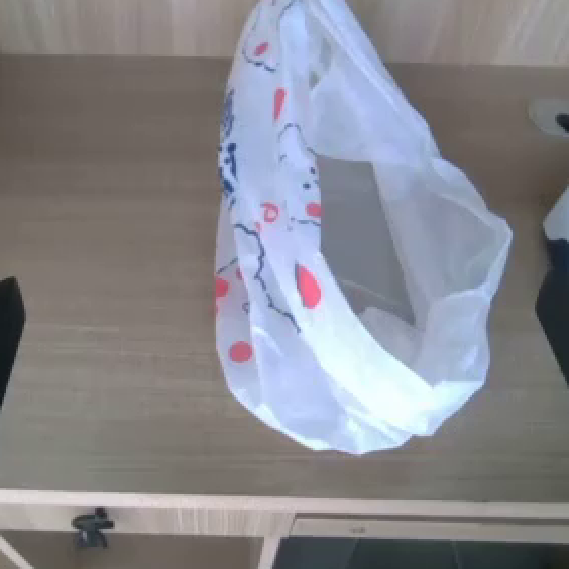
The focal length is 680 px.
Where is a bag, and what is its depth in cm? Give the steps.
Pixel: (362, 261)
Edge pixels: (223, 205), (493, 214)
Size in the image = √((493 − 223)² + (214 − 205)²) = 270 px
Actual size ≈ 19.8 cm
Distance = focal length × actual size / size in the image = 680 × 19.8 / 270 = 49.9 cm
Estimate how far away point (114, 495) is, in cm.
45.6
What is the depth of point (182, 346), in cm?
51.9
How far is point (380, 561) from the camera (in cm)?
112.3
